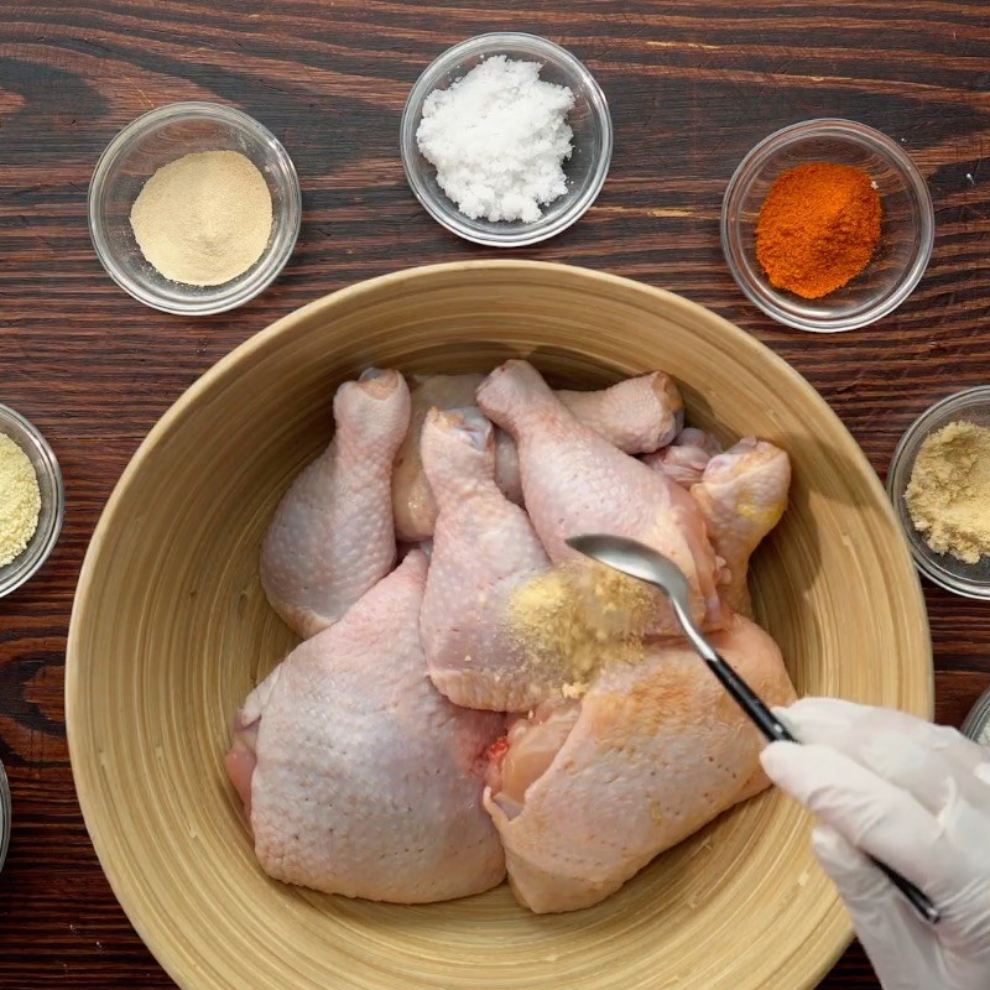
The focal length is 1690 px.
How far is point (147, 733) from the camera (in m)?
0.682
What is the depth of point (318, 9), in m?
0.705
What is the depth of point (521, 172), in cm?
70.5
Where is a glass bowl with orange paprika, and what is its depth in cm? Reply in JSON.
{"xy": [828, 225], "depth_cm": 71.1}
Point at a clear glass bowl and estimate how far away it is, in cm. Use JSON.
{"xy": [578, 119], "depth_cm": 71.4}
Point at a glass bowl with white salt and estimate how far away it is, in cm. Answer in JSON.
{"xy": [505, 139], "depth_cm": 70.1}
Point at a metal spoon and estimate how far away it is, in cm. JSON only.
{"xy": [738, 689], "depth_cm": 60.0}
